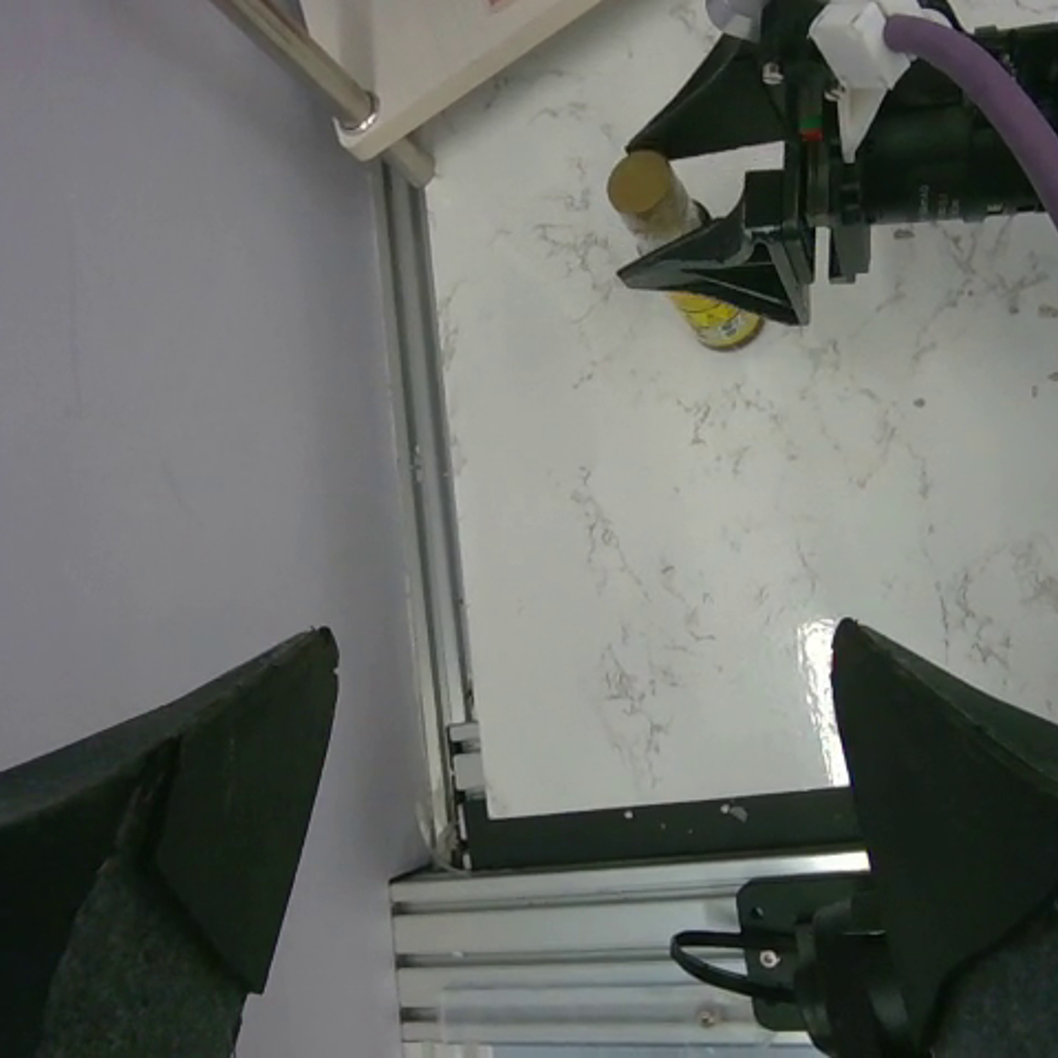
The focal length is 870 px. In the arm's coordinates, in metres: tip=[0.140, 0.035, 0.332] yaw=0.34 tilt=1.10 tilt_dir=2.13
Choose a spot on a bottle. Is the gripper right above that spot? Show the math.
Bottle: at (649, 192)
Going straight down, the gripper lands at: (842, 669)
Error right in the picture ≈ -0.044 m
Error up in the picture ≈ 0.191 m
Picture right, in the arm's axes = (cos(yaw), sin(yaw)) = (cos(0.34), sin(0.34)) = (0.943, 0.333)
Picture up, in the arm's axes = (-sin(yaw), cos(yaw)) = (-0.333, 0.943)
Move = error right × picture right + error up × picture up = -0.044 × (0.943, 0.333) + 0.191 × (-0.333, 0.943) = (-0.105, 0.165) m
New position = tip + move = (0.140, 0.035) + (-0.105, 0.165) = (0.035, 0.200) m
Distance to move = √((-0.105)² + 0.165²) = 0.196 m
Lined up (within 0.02 m)? 0.196 ≥ 0.02, so no
